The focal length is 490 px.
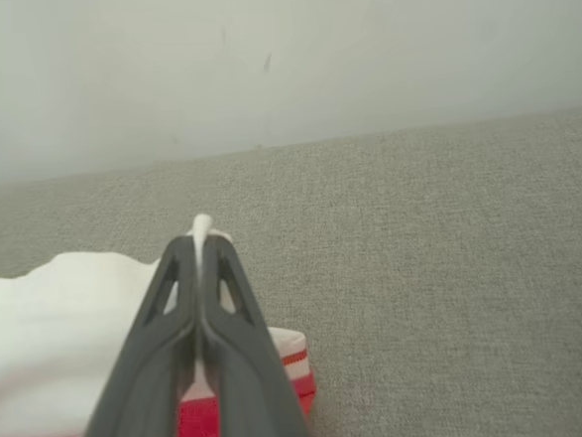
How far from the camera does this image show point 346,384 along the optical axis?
18.8 centimetres

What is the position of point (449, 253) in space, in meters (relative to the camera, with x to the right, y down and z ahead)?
(0.068, 0.015, 0.227)

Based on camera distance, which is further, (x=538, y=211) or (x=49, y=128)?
(x=49, y=128)

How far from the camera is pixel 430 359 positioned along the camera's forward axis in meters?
0.191

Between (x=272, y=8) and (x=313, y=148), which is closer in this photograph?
(x=313, y=148)

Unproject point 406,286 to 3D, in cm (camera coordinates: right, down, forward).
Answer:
(4.7, 2.8, 21.7)

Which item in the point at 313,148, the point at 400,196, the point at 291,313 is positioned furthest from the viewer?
the point at 313,148

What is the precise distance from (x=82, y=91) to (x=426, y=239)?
0.383 metres

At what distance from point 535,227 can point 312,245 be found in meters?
0.097

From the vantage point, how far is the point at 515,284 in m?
0.210

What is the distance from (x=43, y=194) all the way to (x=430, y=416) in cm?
30.0

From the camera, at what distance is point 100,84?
18.08 inches

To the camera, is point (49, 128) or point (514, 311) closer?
point (514, 311)

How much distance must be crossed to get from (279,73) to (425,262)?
0.883ft

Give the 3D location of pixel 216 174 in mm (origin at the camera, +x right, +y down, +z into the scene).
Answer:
(-49, -29, 319)

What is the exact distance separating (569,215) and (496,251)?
0.040m

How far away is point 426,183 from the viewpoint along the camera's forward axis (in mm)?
267

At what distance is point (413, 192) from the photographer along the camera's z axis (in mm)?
264

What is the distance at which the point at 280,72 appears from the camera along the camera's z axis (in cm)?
43.9

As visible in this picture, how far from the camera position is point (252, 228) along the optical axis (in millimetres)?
261

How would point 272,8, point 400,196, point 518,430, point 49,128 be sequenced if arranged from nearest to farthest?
point 518,430, point 400,196, point 272,8, point 49,128

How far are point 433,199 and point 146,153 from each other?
34.6 cm

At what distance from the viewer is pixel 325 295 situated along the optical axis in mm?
219
